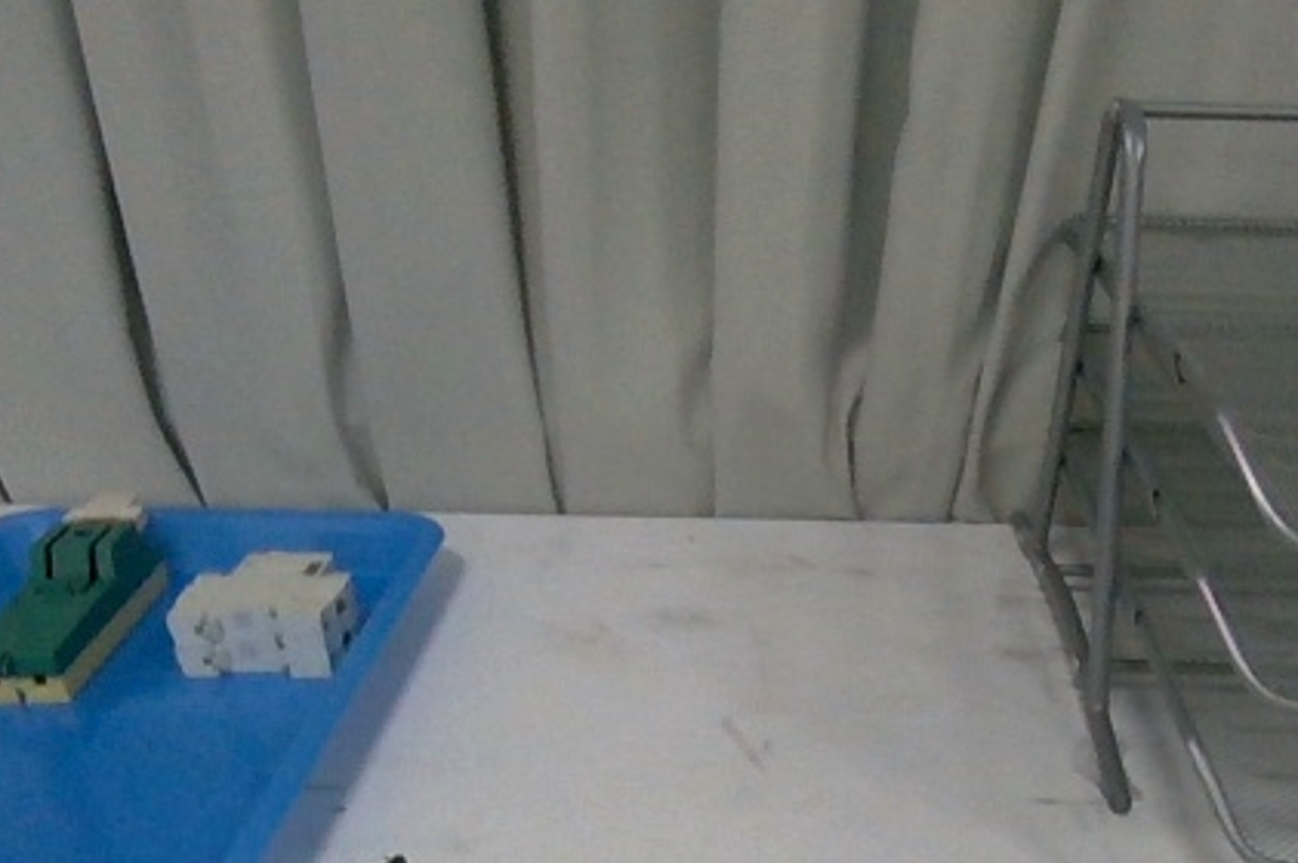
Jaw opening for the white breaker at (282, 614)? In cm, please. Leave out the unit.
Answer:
8.5
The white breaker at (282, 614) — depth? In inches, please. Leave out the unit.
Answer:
22.8
